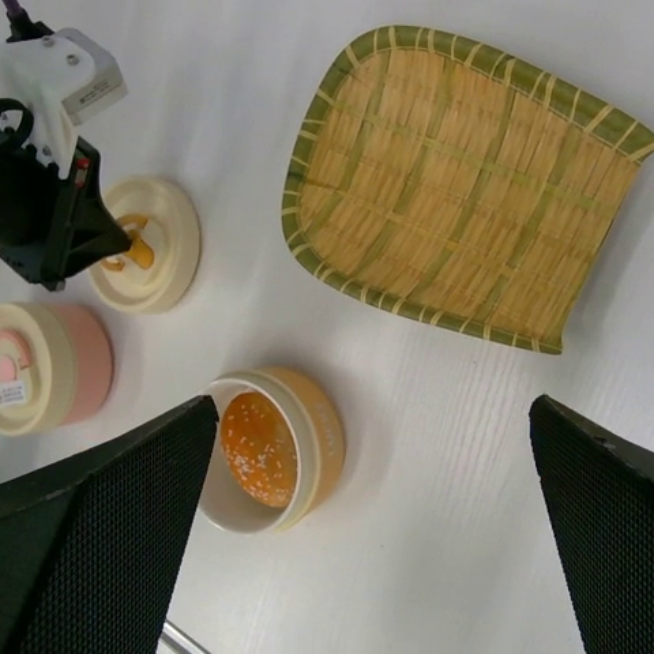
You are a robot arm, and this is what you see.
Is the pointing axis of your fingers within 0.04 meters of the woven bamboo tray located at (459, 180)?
no
